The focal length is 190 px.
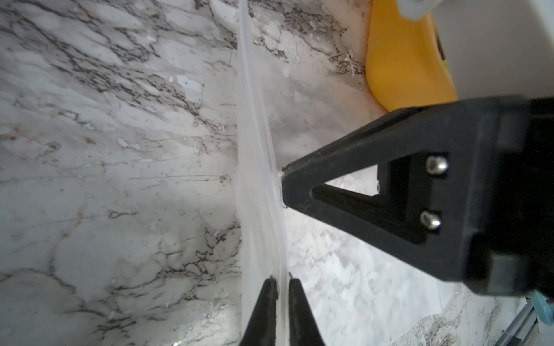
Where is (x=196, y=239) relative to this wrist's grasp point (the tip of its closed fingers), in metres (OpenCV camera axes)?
(-0.050, -0.015, 0.021)

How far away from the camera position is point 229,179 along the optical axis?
0.130m

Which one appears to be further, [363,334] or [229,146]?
[363,334]

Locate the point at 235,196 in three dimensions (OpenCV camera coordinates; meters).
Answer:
(-0.030, 0.013, 0.131)

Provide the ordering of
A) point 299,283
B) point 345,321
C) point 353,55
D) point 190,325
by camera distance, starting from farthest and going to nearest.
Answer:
point 353,55, point 345,321, point 190,325, point 299,283

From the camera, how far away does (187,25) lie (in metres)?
0.128

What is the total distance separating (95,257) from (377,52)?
26.9 cm

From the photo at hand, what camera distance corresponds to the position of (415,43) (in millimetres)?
167

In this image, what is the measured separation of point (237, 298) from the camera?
0.409ft

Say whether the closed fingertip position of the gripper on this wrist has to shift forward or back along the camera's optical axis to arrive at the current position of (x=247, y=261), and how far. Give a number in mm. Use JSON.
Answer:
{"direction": "forward", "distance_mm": 34}

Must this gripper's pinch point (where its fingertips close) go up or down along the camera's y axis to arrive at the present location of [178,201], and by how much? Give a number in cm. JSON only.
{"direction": "up", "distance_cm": 3.7}

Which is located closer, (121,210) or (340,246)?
(121,210)

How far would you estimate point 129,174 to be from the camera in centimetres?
10.3

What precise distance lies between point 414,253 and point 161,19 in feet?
0.583

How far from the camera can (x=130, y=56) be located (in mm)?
110

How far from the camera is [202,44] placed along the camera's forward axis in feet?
0.433

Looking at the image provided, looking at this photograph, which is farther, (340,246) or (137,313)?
(340,246)

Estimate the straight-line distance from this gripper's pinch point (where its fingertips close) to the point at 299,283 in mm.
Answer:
13

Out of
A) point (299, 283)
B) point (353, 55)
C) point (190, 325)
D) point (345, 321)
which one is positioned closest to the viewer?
point (299, 283)

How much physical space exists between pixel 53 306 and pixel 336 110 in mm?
222

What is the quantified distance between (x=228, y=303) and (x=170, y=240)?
5.2 cm

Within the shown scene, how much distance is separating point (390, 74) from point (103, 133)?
0.234 meters

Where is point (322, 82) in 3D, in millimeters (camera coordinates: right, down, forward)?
(41, -84, 187)

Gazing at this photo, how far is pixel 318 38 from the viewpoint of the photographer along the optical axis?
0.629ft

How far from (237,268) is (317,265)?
69 millimetres

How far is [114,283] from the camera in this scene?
9.6 cm

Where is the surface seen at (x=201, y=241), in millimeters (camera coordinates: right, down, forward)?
(-47, 37, 117)
